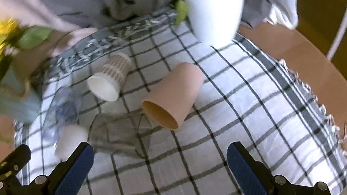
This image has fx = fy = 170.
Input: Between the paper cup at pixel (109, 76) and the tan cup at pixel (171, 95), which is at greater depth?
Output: The paper cup
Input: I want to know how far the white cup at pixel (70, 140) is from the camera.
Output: Roughly 10.1 in
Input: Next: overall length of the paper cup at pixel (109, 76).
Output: Roughly 4.2 in
